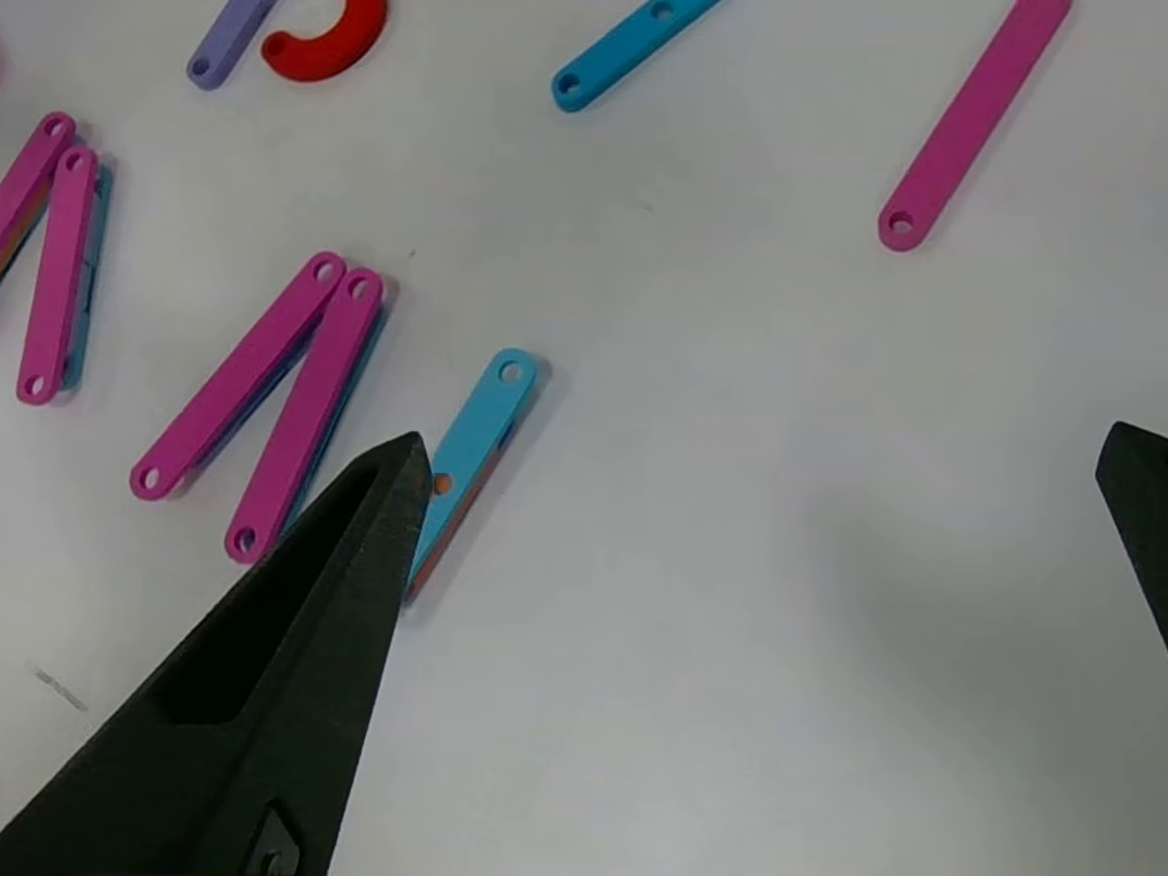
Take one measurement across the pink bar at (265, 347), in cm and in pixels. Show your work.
Real size ≈ 12.8 cm
Opposite edges: (139, 498), (340, 260)
Apparent size = √((340 − 139)² + (498 − 260)²) = 312 px
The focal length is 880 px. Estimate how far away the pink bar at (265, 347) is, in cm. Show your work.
Distance from the camera = focal length × real size ÷ apparent size = 880 × 12.8 ÷ 312 = 36.1 cm
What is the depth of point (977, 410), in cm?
30.8
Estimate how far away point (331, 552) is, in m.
0.101
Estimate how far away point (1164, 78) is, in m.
0.325
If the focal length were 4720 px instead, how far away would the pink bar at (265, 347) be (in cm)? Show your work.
Distance from the camera = focal length × real size ÷ apparent size = 4720 × 12.8 ÷ 312 = 193.6 cm
